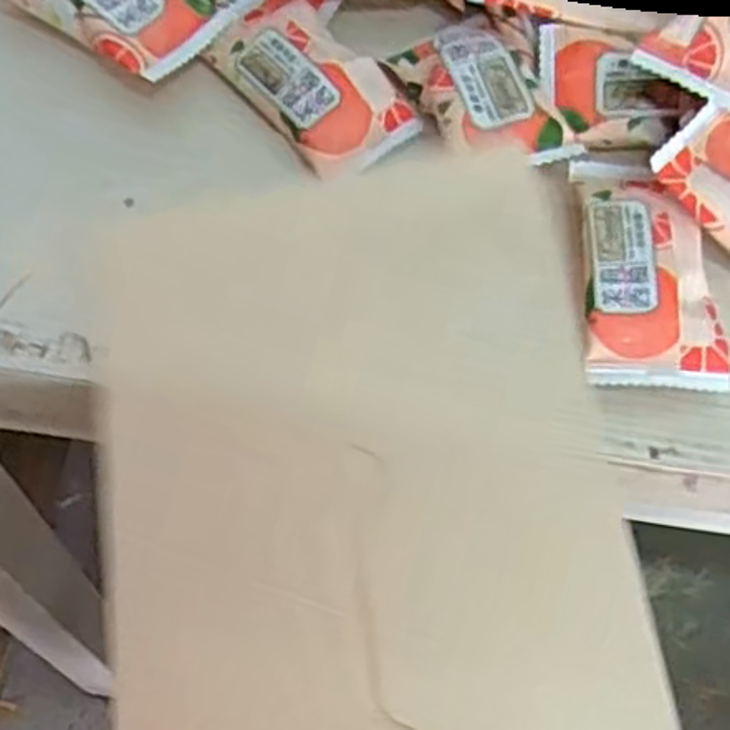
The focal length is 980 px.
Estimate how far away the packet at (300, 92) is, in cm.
30.5
